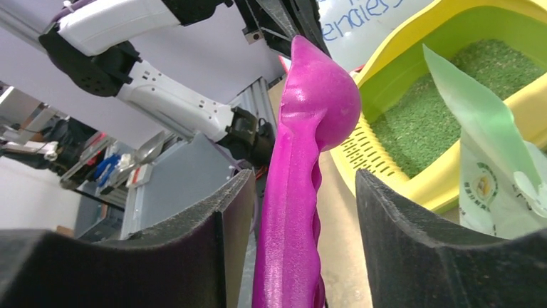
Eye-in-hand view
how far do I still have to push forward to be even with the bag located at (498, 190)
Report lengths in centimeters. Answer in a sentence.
Depth-wise, along the approach, the bag located at (498, 190) lies in front of the fingers by 4.7 centimeters.
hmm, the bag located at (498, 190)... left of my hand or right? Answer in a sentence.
To bring the tool in line with the bag located at (498, 190), nudge it right.
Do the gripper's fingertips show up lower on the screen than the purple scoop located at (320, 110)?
Yes.
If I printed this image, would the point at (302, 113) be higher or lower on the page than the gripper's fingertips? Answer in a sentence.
The point at (302, 113) is higher in the image.
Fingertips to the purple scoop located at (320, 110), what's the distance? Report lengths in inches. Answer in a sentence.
The distance separating the purple scoop located at (320, 110) from the fingertips is 1.3 inches.
